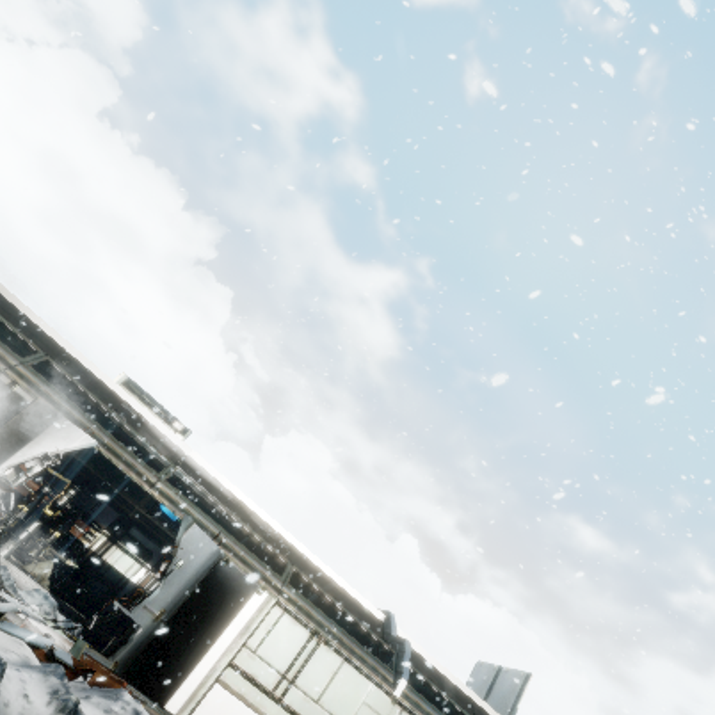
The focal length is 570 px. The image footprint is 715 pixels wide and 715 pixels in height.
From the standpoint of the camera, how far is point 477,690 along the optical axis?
21.8 meters

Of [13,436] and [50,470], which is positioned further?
[50,470]

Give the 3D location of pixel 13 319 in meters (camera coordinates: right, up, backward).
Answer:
(-7.87, 0.84, -14.82)

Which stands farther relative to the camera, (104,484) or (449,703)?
(104,484)

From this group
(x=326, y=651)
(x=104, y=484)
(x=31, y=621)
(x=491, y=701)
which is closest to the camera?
(x=31, y=621)

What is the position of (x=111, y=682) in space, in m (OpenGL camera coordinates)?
(-3.87, -5.29, -9.79)

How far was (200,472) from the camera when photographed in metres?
15.4

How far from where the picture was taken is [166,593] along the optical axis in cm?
1159

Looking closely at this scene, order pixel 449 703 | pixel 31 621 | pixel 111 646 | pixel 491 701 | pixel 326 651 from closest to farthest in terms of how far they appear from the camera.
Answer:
1. pixel 31 621
2. pixel 111 646
3. pixel 326 651
4. pixel 449 703
5. pixel 491 701

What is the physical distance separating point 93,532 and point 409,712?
1176 centimetres

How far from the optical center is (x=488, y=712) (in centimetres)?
1651

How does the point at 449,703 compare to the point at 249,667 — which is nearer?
the point at 249,667

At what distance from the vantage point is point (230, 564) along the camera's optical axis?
41.2 ft

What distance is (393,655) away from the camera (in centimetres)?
1430

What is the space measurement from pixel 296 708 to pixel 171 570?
398 centimetres

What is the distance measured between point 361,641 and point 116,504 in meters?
8.71

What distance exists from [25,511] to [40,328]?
5.72 meters

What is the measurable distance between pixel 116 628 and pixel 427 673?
9.77 metres

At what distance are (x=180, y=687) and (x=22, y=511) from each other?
858 cm

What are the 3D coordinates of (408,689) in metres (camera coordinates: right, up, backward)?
(1.31, -8.05, -13.47)

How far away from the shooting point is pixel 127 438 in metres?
17.5

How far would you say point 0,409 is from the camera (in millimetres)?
12089

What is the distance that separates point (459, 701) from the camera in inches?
615
